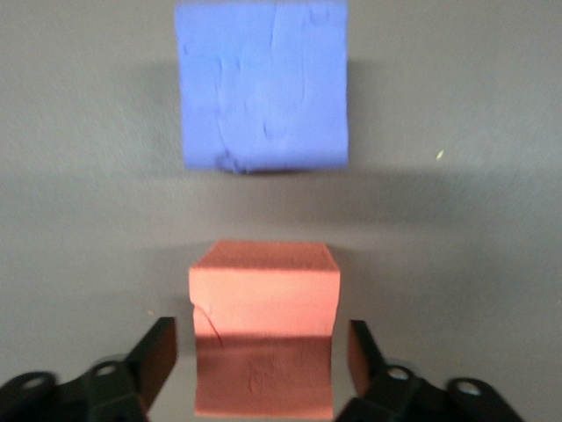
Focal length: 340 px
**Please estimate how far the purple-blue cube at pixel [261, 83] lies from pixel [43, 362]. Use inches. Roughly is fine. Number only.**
8

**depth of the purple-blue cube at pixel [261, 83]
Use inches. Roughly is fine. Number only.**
5

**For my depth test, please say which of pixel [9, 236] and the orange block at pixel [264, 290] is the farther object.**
pixel [9, 236]

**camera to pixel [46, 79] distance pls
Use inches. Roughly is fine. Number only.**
7

